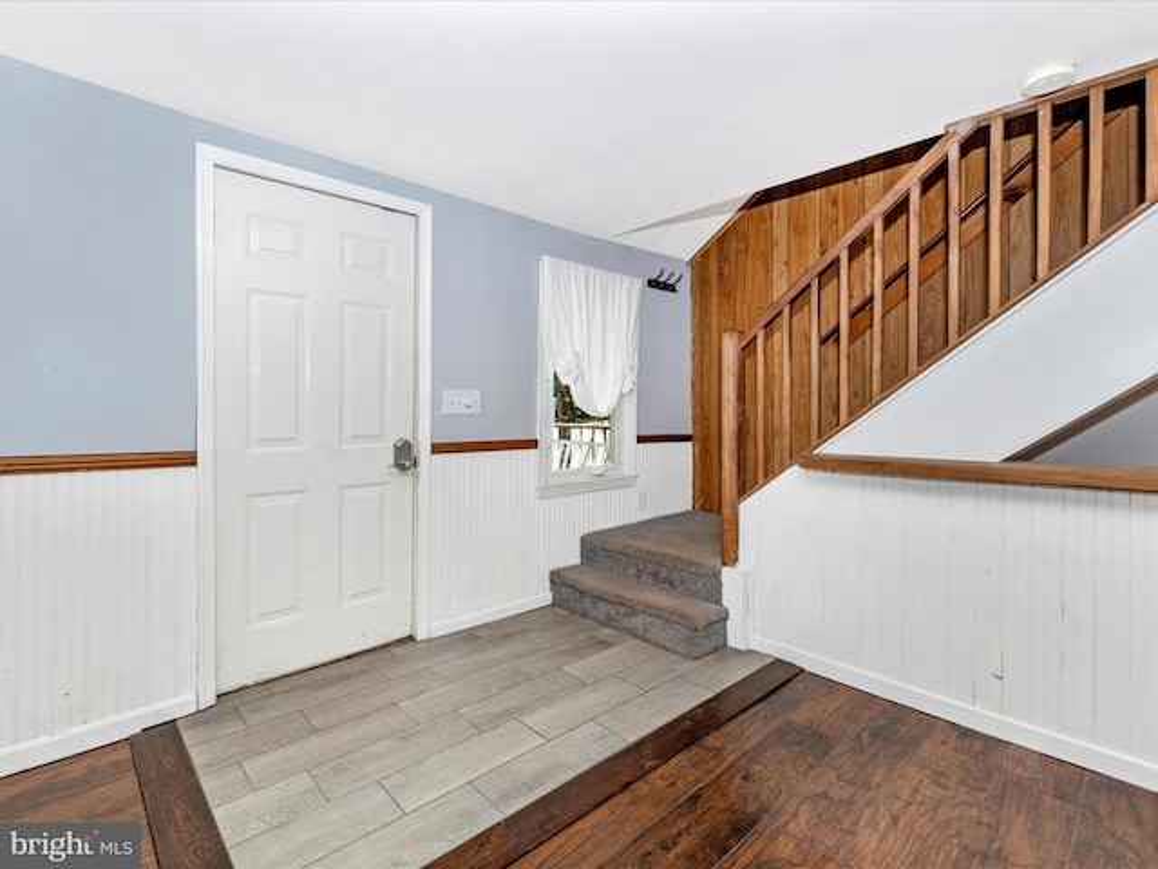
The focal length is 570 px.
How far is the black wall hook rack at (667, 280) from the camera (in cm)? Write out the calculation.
Endpoints: (646, 279), (678, 288)
Actual size ~ 24.9 cm
Size in the image = sqrt((678 - 646)**2 + (288 - 279)**2) = 33 px
Distance from the camera = focal length * actual size / size in the image = 570 * 24.9 / 33 = 430.1 cm
